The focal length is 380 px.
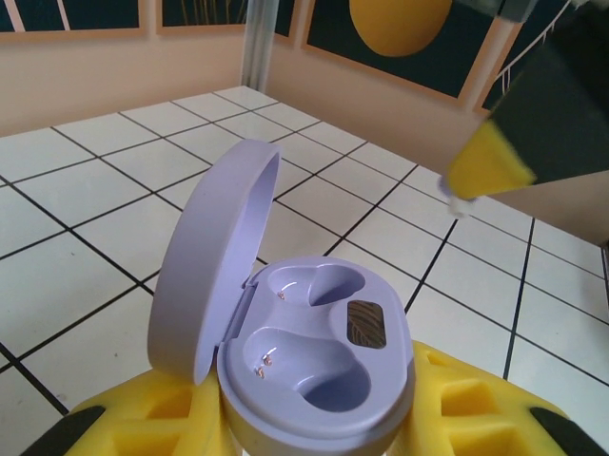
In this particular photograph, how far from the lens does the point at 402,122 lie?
701mm

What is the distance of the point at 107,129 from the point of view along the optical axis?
51.7 cm

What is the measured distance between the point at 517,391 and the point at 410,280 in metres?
0.349

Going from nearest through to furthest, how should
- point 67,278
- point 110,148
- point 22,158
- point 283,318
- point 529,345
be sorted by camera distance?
point 283,318
point 67,278
point 529,345
point 22,158
point 110,148

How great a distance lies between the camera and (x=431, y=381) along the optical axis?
0.068 meters

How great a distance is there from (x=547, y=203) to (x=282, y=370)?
703mm

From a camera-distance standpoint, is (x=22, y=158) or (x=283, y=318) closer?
(x=283, y=318)

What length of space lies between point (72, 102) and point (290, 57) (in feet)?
1.385

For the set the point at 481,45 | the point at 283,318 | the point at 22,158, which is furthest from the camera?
the point at 481,45

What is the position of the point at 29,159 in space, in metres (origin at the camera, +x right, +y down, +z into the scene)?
(-0.314, -0.082, 0.428)

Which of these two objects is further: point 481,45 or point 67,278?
point 481,45

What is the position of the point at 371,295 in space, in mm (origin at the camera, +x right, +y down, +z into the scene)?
(17, 16, 94)

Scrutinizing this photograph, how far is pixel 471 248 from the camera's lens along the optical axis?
481 mm

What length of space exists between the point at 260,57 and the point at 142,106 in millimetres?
285

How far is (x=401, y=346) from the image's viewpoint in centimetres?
7.8

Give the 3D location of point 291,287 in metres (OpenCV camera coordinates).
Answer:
(-0.003, 0.016, 0.103)

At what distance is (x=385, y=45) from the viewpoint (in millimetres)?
663

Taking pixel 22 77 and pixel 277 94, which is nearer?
pixel 22 77

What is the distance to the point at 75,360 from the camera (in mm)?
260

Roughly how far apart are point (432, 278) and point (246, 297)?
1.188 feet

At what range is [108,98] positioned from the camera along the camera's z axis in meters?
0.559

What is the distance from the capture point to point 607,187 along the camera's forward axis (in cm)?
58.2

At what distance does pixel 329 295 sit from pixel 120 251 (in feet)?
0.984
